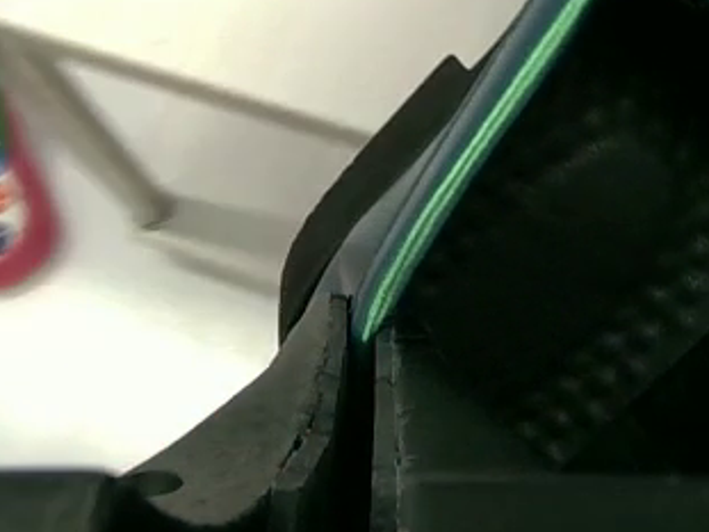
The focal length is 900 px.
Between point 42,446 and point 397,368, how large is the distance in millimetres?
546

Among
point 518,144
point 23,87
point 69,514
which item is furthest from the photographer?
point 23,87

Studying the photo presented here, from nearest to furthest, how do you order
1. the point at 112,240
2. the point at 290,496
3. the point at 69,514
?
the point at 69,514, the point at 290,496, the point at 112,240

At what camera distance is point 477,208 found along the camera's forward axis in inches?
6.89

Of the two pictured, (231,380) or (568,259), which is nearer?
(568,259)

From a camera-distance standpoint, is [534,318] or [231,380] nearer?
[534,318]

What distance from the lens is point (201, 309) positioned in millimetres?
617

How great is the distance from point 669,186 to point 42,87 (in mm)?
299

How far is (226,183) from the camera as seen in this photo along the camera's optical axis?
570 millimetres

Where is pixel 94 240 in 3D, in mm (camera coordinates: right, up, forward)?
(-180, 18, 635)

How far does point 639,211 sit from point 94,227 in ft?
1.704

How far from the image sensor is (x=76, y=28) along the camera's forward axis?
0.929ft

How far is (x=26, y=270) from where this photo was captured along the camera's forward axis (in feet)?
2.013

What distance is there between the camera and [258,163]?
1.880 feet

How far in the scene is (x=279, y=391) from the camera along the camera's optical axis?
0.327ft

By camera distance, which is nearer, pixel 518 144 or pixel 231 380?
pixel 518 144

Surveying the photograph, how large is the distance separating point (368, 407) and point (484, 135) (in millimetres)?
42

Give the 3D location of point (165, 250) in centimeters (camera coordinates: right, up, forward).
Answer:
(-12.9, 1.2, 62.9)

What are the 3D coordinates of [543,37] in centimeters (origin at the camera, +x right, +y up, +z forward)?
(2.5, 3.0, 11.5)

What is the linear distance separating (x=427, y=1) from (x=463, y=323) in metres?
0.138

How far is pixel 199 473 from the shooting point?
0.254 ft

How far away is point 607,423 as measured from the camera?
177 mm

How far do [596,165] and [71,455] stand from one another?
1.641ft
